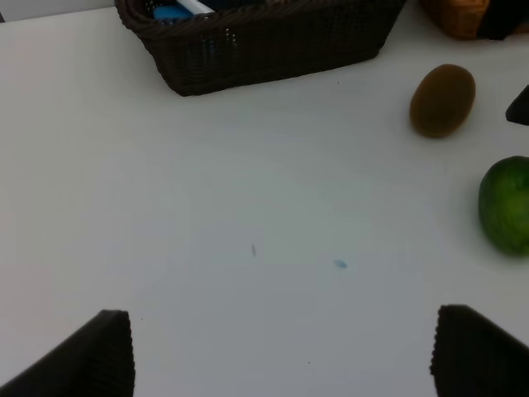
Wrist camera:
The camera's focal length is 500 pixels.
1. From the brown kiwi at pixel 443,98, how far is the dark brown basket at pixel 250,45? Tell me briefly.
Just about 19 cm.
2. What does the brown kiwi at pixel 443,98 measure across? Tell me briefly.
That'd be about 5 cm.
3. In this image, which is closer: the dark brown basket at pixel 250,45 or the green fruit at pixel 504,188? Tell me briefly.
The green fruit.
